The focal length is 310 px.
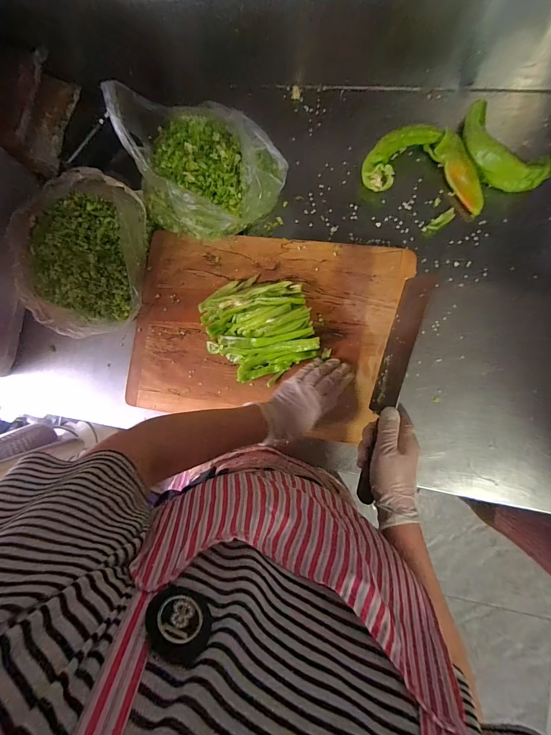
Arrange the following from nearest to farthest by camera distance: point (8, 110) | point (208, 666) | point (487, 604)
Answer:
1. point (208, 666)
2. point (8, 110)
3. point (487, 604)

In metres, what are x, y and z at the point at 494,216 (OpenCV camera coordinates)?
(0.383, -0.267, 0.548)

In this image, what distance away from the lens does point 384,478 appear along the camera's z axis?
0.394m

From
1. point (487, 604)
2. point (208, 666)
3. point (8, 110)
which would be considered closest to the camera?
point (208, 666)

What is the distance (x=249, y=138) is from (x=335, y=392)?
0.453 m

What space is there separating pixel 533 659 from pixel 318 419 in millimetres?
1412

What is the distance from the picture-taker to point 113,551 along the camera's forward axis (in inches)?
8.00

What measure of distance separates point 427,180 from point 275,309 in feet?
1.246

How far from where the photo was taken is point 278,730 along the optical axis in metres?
0.157

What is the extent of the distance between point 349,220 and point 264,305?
244mm

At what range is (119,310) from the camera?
22.94 inches

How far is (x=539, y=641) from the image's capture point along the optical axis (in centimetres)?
116.4

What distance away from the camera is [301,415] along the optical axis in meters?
0.487

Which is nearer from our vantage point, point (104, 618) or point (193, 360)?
point (104, 618)

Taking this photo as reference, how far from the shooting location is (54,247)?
0.547 metres

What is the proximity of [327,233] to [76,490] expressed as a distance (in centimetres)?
55.7

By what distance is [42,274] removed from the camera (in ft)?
1.810

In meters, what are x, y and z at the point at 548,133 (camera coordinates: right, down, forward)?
(0.505, -0.437, 0.576)

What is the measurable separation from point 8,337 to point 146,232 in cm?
36.8

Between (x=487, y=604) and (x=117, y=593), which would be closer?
(x=117, y=593)

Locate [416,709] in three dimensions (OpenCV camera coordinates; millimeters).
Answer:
(78, 189, 186)

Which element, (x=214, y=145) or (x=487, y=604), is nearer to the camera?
(x=214, y=145)

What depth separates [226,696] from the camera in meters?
0.155
